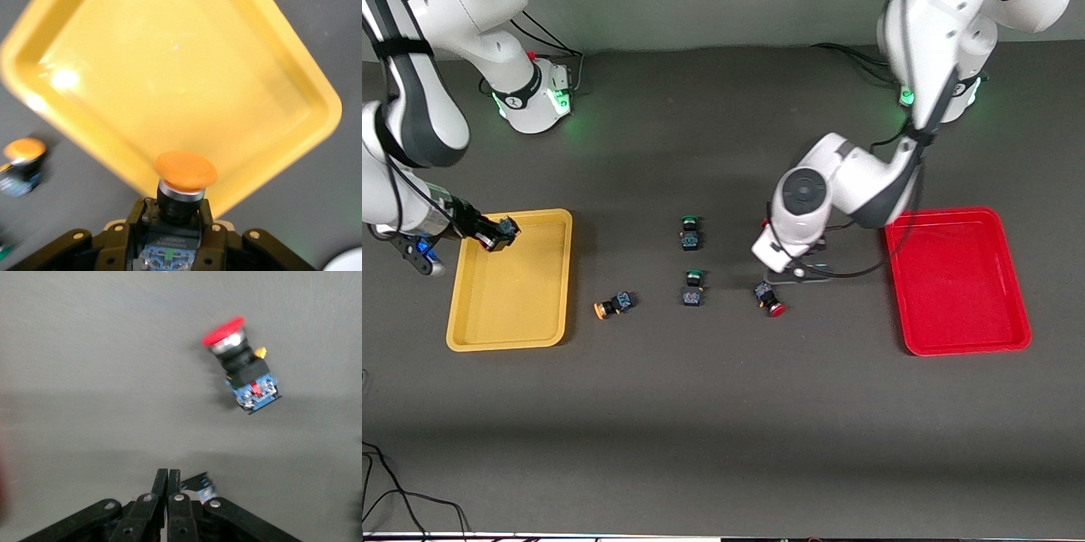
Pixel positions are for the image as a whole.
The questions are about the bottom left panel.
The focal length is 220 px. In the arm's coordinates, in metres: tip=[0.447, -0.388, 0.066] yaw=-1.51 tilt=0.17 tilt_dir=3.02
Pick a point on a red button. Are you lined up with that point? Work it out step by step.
Red button: at (240, 367)
Going straight down, the gripper lands at: (174, 451)
Offset right in the image ~ 0.058 m
Offset up in the image ~ 0.089 m
Image right, in the arm's axes = (cos(yaw), sin(yaw)) = (cos(-1.51), sin(-1.51)) = (0.061, -0.998)
Image up, in the arm's axes = (-sin(yaw), cos(yaw)) = (0.998, 0.061)
Move = offset right * image right + offset up * image up = 0.058 * (0.061, -0.998) + 0.089 * (0.998, 0.061) = (0.092, -0.052) m
Target = tip + move = (0.447, -0.388) + (0.092, -0.052) = (0.539, -0.440) m
Distance to move = sqrt(0.092**2 + (-0.052)**2) = 0.106 m
Lined up (within 0.02 m)? 0.106 >= 0.02, so no
